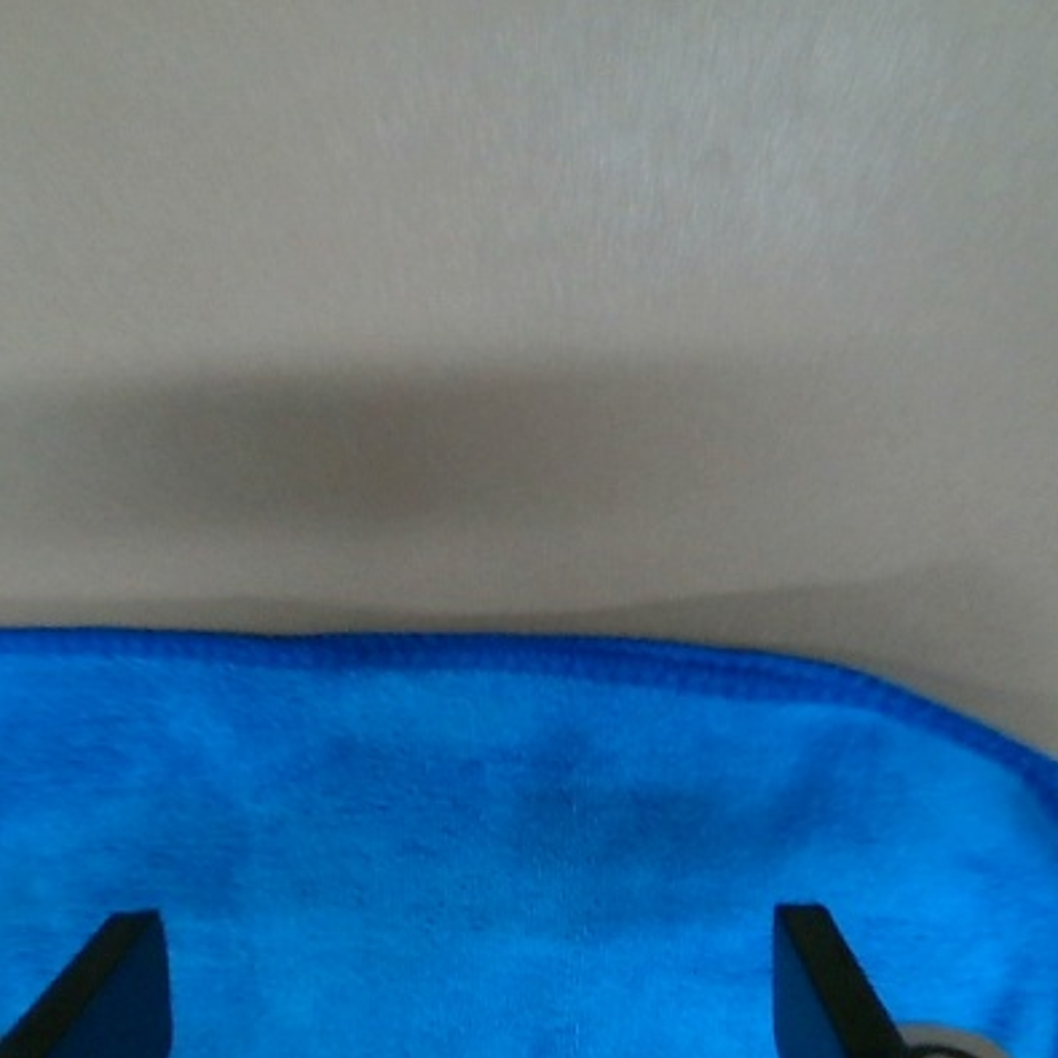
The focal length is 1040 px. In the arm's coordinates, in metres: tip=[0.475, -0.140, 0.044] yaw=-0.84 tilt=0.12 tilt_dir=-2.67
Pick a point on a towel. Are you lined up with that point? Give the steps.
Towel: pixel (464, 879)
Spot straight below the gripper: (491, 794)
Offset right in the picture ~ -0.006 m
Offset up in the picture ~ -0.020 m
Picture right, in the arm's axes = (cos(yaw), sin(yaw)) = (cos(-0.84), sin(-0.84)) = (0.667, -0.745)
Picture up, in the arm's axes = (-sin(yaw), cos(yaw)) = (0.745, 0.667)
Move = offset right * picture right + offset up * picture up = -0.006 * (0.667, -0.745) + (-0.020) * (0.745, 0.667) = (-0.019, -0.009) m
New position = tip + move = (0.475, -0.140) + (-0.019, -0.009) = (0.456, -0.149) m
Distance to move = sqrt((-0.019)**2 + (-0.009)**2) = 0.021 m
Lined up (within 0.02 m)? 0.021 >= 0.02, so no
